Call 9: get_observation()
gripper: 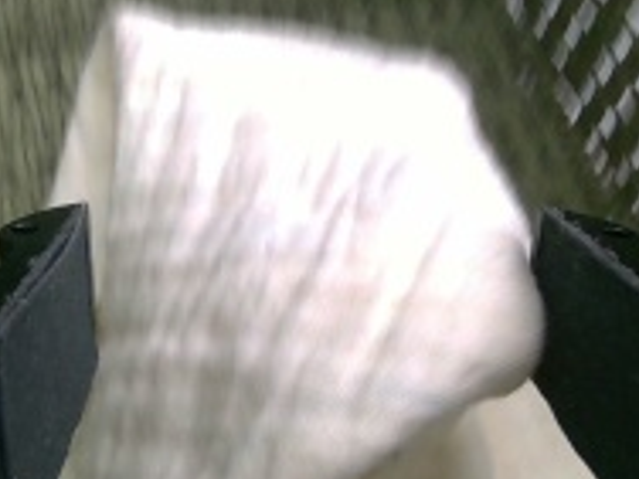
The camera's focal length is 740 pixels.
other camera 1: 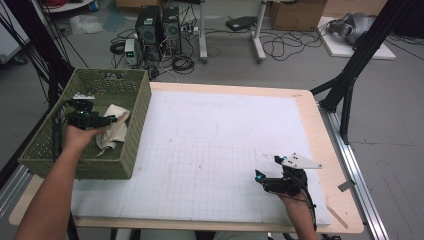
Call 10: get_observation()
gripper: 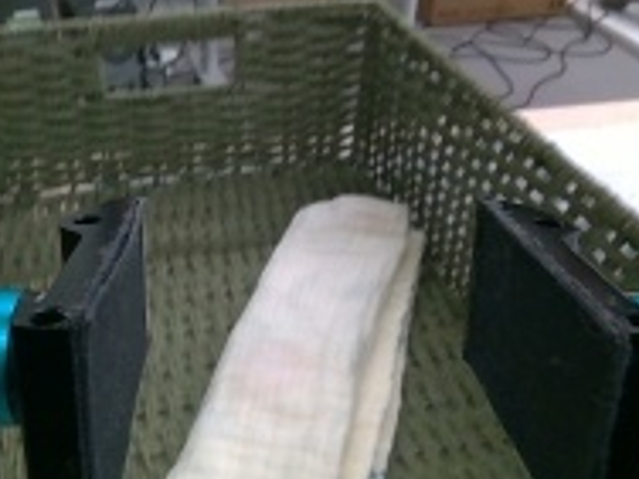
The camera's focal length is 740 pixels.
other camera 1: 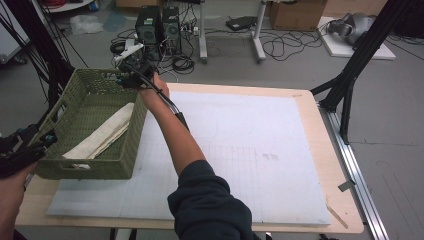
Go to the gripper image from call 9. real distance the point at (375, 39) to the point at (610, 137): 6.9 cm
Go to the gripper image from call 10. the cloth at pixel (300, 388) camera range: 31.7 cm
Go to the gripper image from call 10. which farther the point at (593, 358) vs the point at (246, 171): the point at (246, 171)
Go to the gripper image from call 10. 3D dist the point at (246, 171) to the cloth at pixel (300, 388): 21.3 cm
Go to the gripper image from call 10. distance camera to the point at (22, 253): 41.6 cm
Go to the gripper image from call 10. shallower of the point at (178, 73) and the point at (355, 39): the point at (355, 39)
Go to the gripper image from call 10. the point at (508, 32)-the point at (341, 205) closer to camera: the point at (341, 205)
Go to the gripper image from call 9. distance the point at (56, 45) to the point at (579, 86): 14.6 cm
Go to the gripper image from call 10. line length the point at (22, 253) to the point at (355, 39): 24.2 cm
